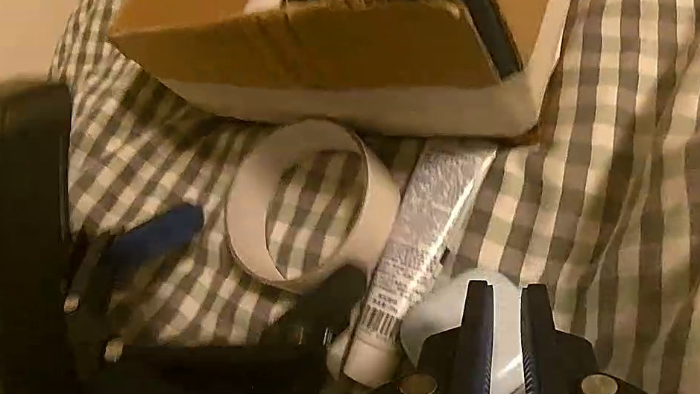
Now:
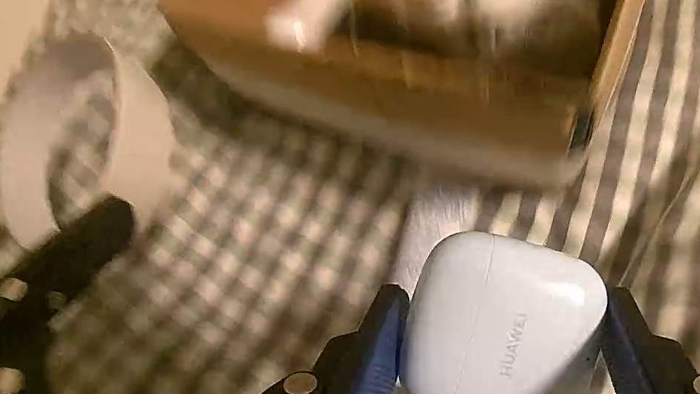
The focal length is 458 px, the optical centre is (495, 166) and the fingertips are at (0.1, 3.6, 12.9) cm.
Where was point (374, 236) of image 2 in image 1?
[340, 226]
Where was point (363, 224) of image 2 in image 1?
[325, 215]
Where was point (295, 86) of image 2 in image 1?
[230, 77]
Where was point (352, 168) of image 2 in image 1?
[313, 159]
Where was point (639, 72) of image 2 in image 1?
out of view
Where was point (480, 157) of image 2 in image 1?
[418, 106]
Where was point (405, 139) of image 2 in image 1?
[337, 105]
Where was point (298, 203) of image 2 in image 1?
[269, 207]
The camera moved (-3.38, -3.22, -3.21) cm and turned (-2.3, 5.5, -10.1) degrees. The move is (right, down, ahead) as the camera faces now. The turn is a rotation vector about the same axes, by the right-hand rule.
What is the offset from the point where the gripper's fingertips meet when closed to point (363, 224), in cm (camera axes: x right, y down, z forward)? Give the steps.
In image 1: (325, 215)
Lens distortion: small
Without the rotation = (325, 215) rotated by (2.3, -5.5, 10.1) degrees = (269, 163)
Shift in x = 269 - 363 = -94 px
Pixels from centre = 269 - 495 = -226 px
Depth = (focal length × move right - pixels from centre × move ahead) / shift = (458 × (-3.38) - (-226) × (-3.21)) / (-94) = (-1548.04 - 725.46) / (-94) = -2273.5 / (-94) = 24.2 cm
Right of the camera ≈ -7.3 cm
Down from the camera ≈ 3.2 cm
From the fingertips = (right, down, depth) - fingertips = (-7.3, 3.2, 24.2) - (0.1, 3.6, 12.9) = (-7.4, -0.4, 11.3) cm
Would the fingertips close on that exact spot? no
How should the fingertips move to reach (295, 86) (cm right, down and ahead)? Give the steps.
In image 1: (230, 77)
Lens distortion: too large to triangulate
Depth by eye ≈ 20.6 cm
Right of the camera ≈ -9.8 cm
Down from the camera ≈ -3.9 cm
From the fingertips = (right, down, depth) - fingertips = (-9.8, -3.9, 20.6) - (0.1, 3.6, 12.9) = (-9.9, -7.5, 7.7) cm
Would the fingertips close on that exact spot? no
